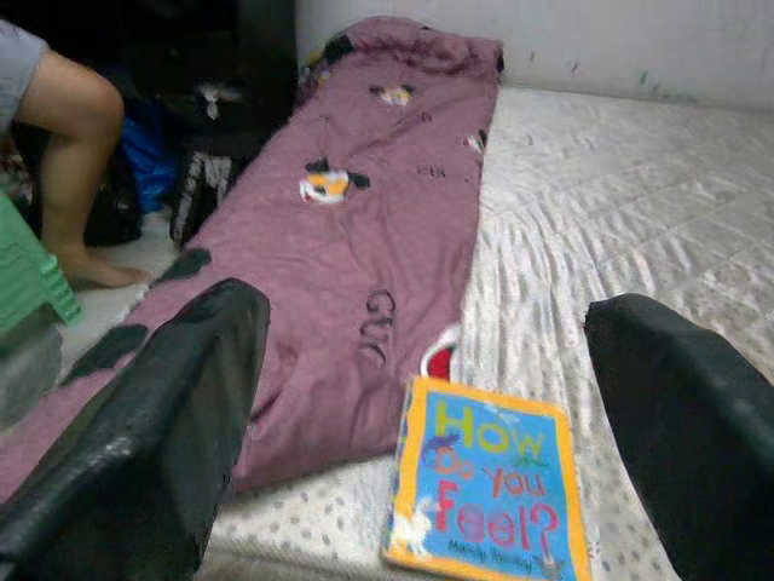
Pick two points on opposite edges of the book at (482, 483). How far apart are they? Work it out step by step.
Real size: about 16.6 cm
Edge pixels: (397, 470), (579, 499)
Apparent size = sqrt((579 - 397)^2 + (499 - 470)^2) = 184 px
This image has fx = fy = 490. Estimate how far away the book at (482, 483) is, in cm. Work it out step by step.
Depth = focal length * real size / apparent size = 490 * 16.6 / 184 = 44.2 cm
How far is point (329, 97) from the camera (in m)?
1.161
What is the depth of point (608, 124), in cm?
120.9
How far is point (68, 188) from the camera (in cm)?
100.5
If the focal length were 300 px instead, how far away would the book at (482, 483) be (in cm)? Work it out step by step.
Depth = focal length * real size / apparent size = 300 * 16.6 / 184 = 27.1 cm
